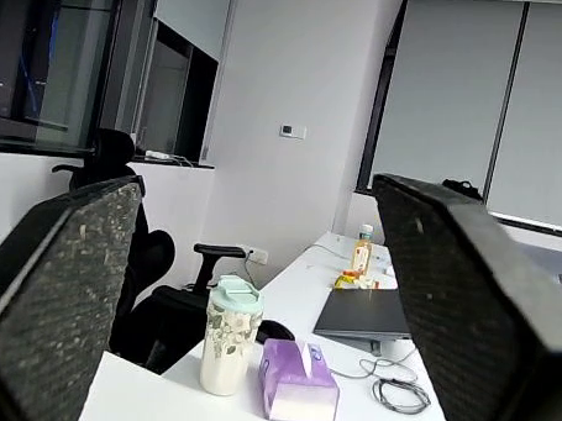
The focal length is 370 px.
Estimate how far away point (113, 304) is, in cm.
8.2
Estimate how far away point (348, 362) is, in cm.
73.3
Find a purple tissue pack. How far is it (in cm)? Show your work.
Pixel: (300, 388)
Edges: (260, 376), (338, 388)
Apparent span = sqrt((338 - 260)^2 + (388 - 376)^2) = 79 px
Actual span ≈ 11.3 cm
Depth = focal length * actual span / apparent span = 370 * 11.3 / 79 = 52.9 cm
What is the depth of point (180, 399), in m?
0.526
